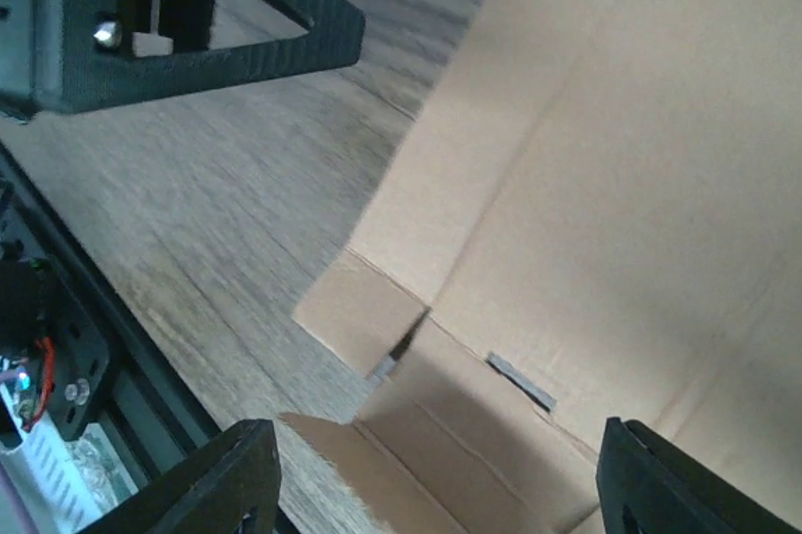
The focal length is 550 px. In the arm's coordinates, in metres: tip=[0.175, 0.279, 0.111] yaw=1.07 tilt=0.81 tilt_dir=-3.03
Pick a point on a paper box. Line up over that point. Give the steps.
Paper box: at (643, 200)
Where the gripper would land: (598, 410)
Error right in the picture ~ 0.019 m
Error up in the picture ~ 0.070 m
Picture right, in the arm's axes = (cos(yaw), sin(yaw)) = (cos(1.07), sin(1.07)) = (0.480, 0.877)
Picture up, in the arm's axes = (-sin(yaw), cos(yaw)) = (-0.877, 0.480)
Move = error right * picture right + error up * picture up = 0.019 * (0.480, 0.877) + 0.070 * (-0.877, 0.480) = (-0.052, 0.050) m
Target = tip + move = (0.175, 0.279) + (-0.052, 0.050) = (0.123, 0.329) m
Length of the move = sqrt((-0.052)**2 + 0.050**2) = 0.072 m
Lined up before the move (within 0.02 m)? 0.072 >= 0.02, so no
